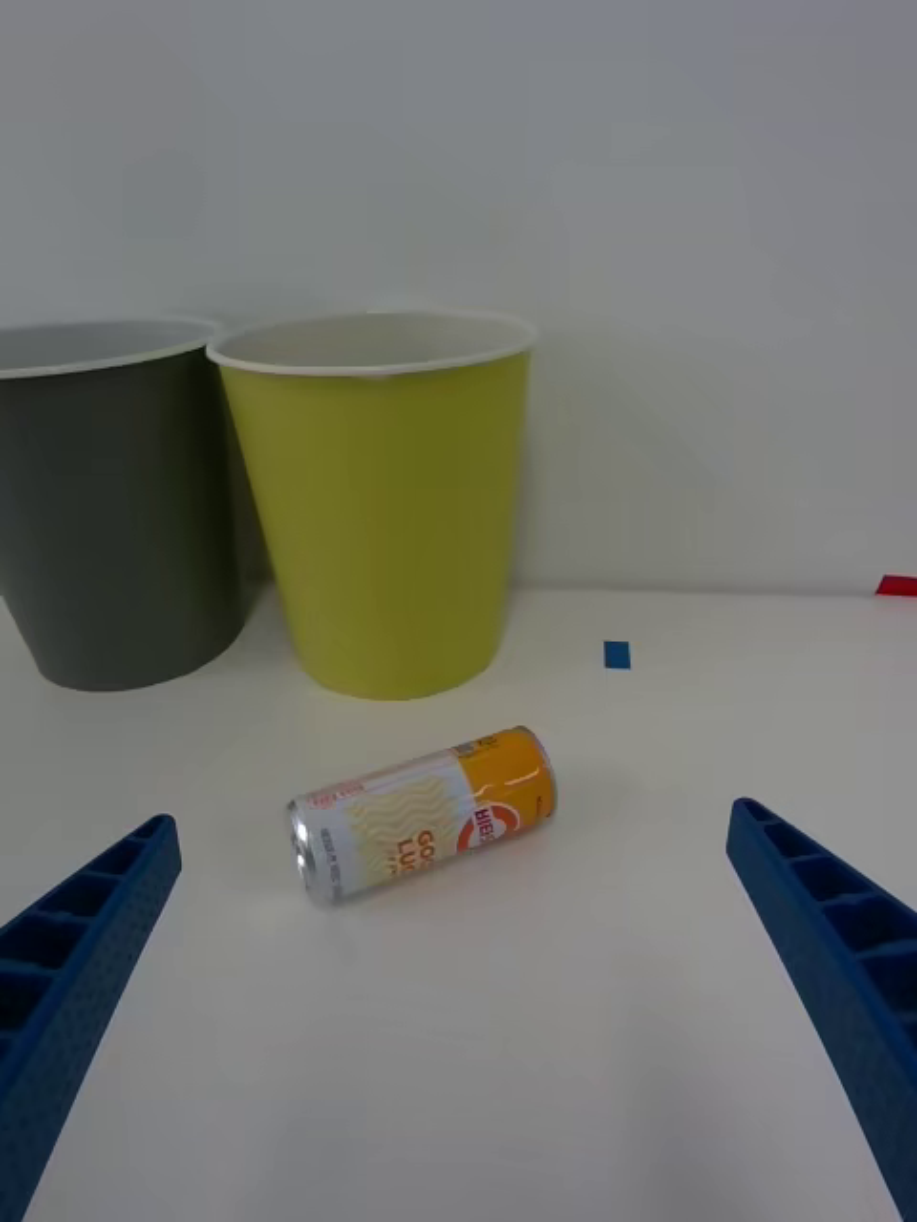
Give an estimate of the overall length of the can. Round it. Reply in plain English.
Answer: 13 centimeters, roughly.
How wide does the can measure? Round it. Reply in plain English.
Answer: Best guess: 5 centimeters.
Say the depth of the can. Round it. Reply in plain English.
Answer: About 37 centimeters from the camera.
